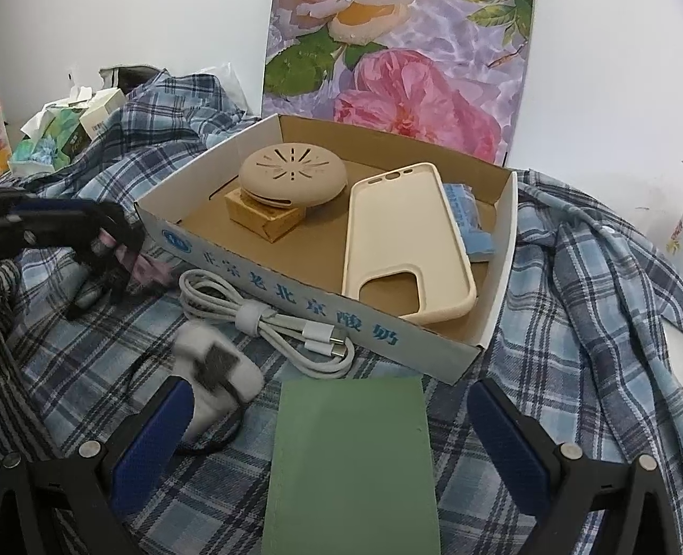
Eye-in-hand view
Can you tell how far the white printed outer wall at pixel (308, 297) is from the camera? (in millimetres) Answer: Looks like 159 millimetres.
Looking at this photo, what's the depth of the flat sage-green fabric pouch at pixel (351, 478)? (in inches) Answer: Estimated at 4.6 inches.
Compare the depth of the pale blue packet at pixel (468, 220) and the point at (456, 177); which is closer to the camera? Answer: The pale blue packet at pixel (468, 220) is in front.
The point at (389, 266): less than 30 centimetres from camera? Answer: Yes.
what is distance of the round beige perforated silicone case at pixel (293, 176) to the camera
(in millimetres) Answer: About 223 millimetres from the camera.
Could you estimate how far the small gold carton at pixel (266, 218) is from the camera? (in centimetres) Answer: Close to 21.5 centimetres.
